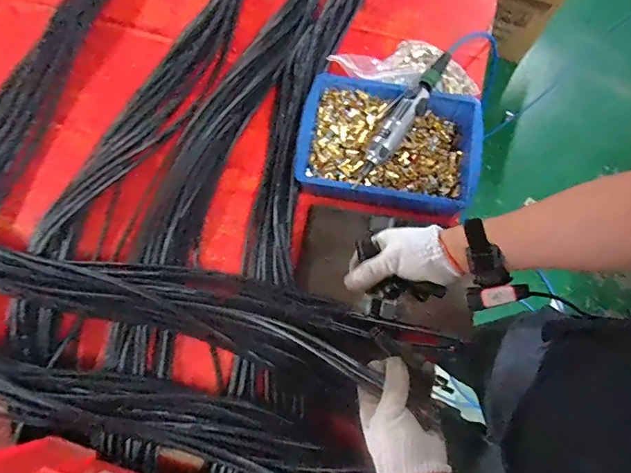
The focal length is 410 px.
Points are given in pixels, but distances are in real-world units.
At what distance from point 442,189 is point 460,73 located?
0.238 meters

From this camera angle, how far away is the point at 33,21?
890 millimetres

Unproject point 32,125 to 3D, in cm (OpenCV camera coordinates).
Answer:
(-50.9, -20.1, 79.3)

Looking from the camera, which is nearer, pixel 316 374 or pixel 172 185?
pixel 316 374

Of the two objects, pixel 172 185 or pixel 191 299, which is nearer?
pixel 191 299

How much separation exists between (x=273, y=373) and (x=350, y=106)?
461 millimetres

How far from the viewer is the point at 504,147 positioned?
166.5 centimetres

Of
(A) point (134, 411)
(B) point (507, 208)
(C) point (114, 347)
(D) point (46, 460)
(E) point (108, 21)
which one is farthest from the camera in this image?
(B) point (507, 208)

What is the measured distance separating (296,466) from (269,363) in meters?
0.146

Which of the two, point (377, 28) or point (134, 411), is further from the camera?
point (377, 28)

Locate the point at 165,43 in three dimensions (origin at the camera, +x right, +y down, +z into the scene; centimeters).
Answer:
(-29.2, -37.9, 83.9)

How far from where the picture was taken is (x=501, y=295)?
1.540 ft

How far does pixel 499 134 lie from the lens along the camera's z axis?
166.1 cm

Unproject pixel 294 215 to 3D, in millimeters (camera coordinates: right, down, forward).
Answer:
(-33, -35, 704)

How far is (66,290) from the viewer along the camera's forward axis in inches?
25.41

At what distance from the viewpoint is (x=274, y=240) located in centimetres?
69.7

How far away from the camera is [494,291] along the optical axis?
18.55 inches

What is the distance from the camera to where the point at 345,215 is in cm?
72.3

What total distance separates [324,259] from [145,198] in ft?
1.109

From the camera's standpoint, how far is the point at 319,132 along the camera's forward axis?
0.704 metres

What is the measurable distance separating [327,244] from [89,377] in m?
0.404

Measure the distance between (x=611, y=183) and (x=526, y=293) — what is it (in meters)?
0.147

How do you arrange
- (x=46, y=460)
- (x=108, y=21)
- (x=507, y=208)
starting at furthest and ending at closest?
(x=507, y=208) → (x=108, y=21) → (x=46, y=460)
